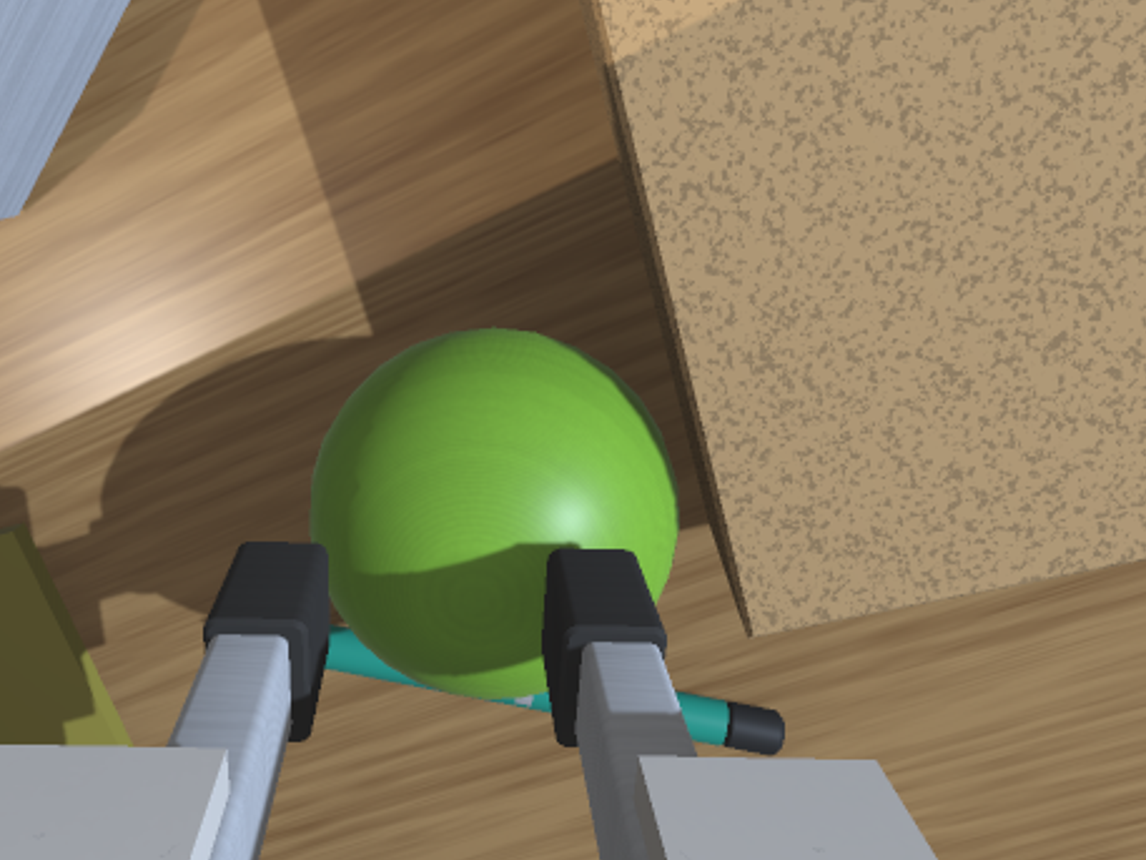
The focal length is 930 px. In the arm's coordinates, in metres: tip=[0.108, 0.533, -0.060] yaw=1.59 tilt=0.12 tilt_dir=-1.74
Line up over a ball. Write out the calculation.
Ball: at (482, 502)
Where the gripper would land: (440, 584)
Error right in the picture ≈ 0.004 m
Error up in the picture ≈ 0.010 m
Picture right, in the arm's axes = (cos(yaw), sin(yaw)) = (cos(1.59), sin(1.59)) = (-0.019, 1.000)
Picture up, in the arm's axes = (-sin(yaw), cos(yaw)) = (-1.000, -0.019)
Move = error right · picture right + error up · picture up = 0.004 · (-0.019, 1.000) + 0.010 · (-1.000, -0.019) = (-0.010, 0.004) m
New position = tip + move = (0.108, 0.533) + (-0.010, 0.004) = (0.098, 0.537) m
Distance to move = √((-0.010)² + 0.004²) = 0.011 m
Lined up before moving (within 0.02 m)? 0.011 < 0.02, so yes
